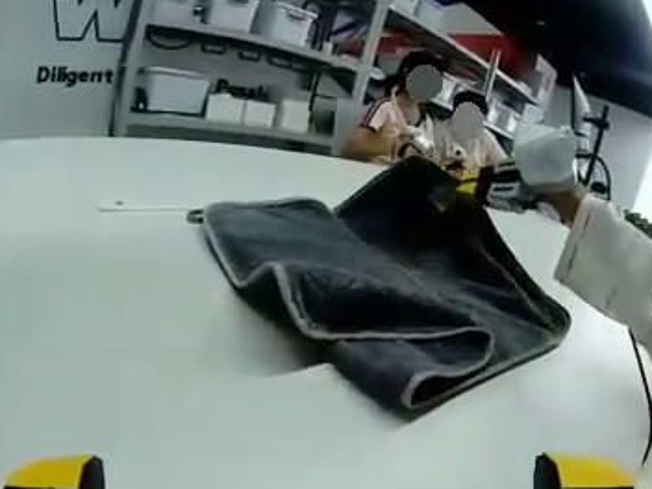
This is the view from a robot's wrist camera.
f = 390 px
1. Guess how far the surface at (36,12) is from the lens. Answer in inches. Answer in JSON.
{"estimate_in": 64.4}
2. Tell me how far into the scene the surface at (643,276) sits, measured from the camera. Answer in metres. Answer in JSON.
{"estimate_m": 0.334}
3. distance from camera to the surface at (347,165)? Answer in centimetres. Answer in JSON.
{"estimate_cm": 125.4}
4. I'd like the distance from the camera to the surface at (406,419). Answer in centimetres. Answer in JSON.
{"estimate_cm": 23.9}
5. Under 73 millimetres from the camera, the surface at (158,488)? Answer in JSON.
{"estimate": false}
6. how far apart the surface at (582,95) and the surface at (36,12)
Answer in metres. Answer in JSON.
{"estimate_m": 3.302}
